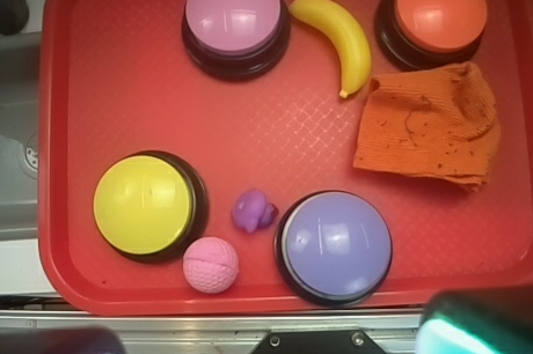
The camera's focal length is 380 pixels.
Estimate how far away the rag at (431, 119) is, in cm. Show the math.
Actual size ~ 8.5 cm
Edge pixels: (422, 177), (440, 67)
Size in pixels = sqrt((440 - 422)**2 + (177 - 67)**2) = 111 px
Distance = focal length * actual size / size in pixels = 380 * 8.5 / 111 = 29.1 cm
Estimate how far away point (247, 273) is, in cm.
29.9
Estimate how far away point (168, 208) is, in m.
0.27
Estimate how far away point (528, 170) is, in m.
0.31
